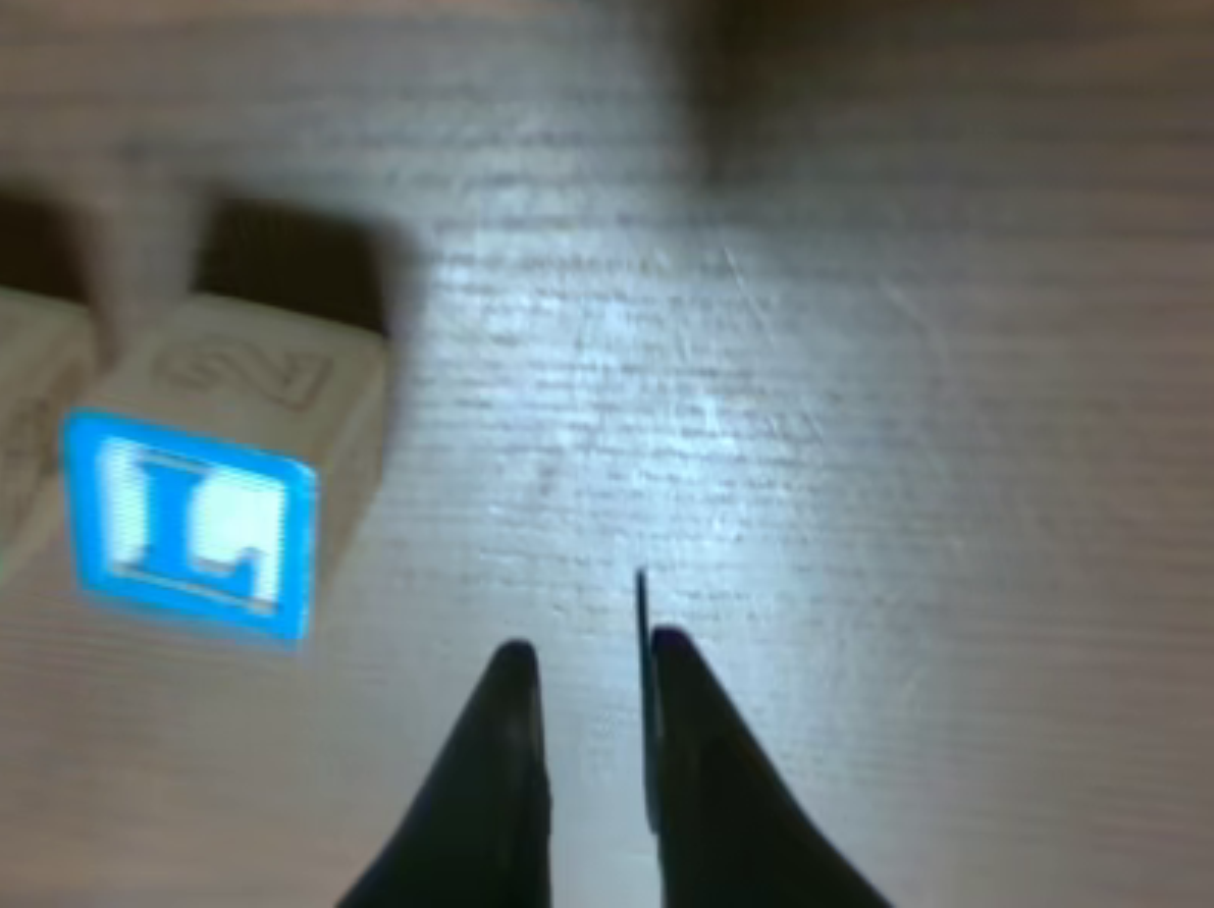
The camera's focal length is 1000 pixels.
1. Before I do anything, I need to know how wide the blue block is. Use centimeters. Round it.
3
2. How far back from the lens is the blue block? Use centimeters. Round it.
12
